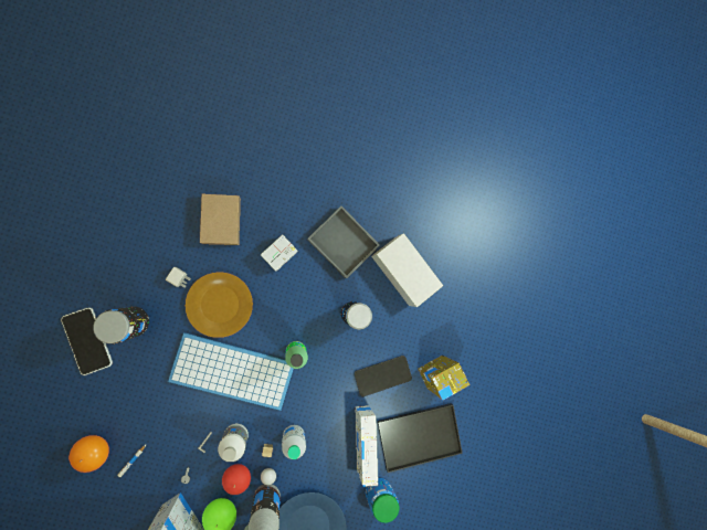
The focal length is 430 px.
Query: Depth reading at the plate at (219, 305)? Reply in plain English.
Result: It's roughly 1.150 m from the lens.
Query: Depth reading at the point at (285, 497)? Reply in plain English.
Result: It's roughly 1.157 m from the lens.
Query: Depth reading at the bottle at (296, 354)? Reply in plain English.
Result: It's roughly 1.030 m from the lens.
